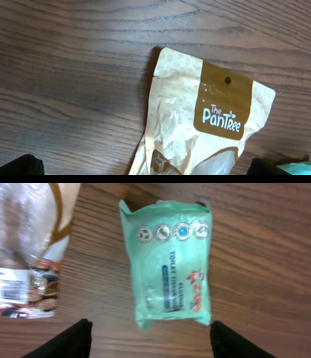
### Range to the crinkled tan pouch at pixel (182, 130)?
19.7 cm.

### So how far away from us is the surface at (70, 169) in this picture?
22.1 cm.

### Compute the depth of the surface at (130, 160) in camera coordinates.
23.6 cm.

